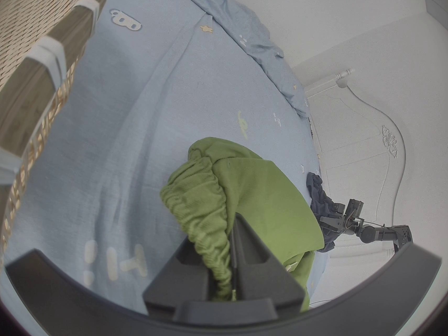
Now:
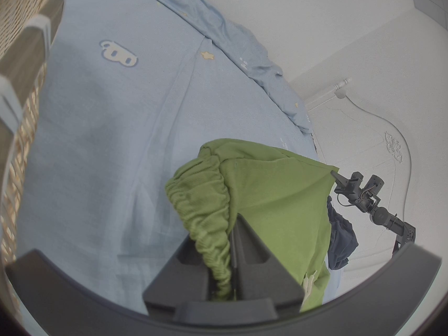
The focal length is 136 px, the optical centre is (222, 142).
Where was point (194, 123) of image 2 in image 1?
[188, 81]
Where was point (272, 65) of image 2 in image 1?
[272, 46]
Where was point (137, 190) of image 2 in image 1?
[133, 122]
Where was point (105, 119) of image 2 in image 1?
[112, 67]
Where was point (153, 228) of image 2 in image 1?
[142, 156]
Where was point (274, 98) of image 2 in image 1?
[272, 77]
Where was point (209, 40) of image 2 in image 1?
[210, 16]
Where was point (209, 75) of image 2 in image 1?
[206, 46]
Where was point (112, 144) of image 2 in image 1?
[115, 85]
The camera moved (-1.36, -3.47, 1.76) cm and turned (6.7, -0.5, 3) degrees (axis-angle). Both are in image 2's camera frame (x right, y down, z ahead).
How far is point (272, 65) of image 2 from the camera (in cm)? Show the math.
Same point in image 1: (272, 46)
Lens distortion: too large to triangulate
Depth ~ 52.6 cm
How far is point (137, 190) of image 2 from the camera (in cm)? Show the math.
Same point in image 1: (133, 122)
Lens distortion: too large to triangulate
Depth ~ 8.4 cm
